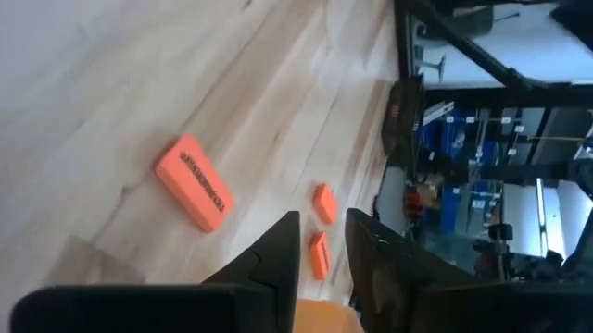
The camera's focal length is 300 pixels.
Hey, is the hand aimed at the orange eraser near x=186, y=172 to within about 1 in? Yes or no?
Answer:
No
